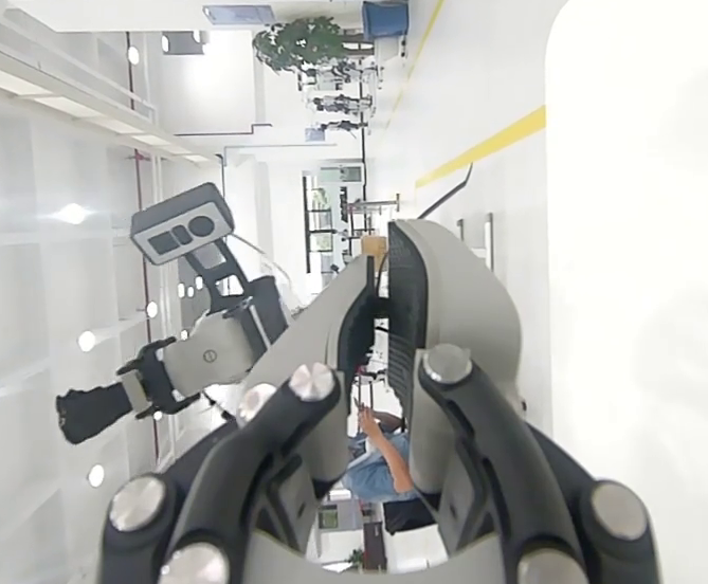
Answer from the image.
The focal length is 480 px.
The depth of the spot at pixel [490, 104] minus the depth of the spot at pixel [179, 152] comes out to -4.76 metres.
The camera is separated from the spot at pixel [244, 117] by 7.55 metres.
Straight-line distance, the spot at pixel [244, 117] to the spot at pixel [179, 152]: 1.18 metres.
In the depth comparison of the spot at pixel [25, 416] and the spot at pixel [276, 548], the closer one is the spot at pixel [276, 548].
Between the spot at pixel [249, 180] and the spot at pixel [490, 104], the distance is 5.71 metres.
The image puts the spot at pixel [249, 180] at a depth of 7.79 metres.
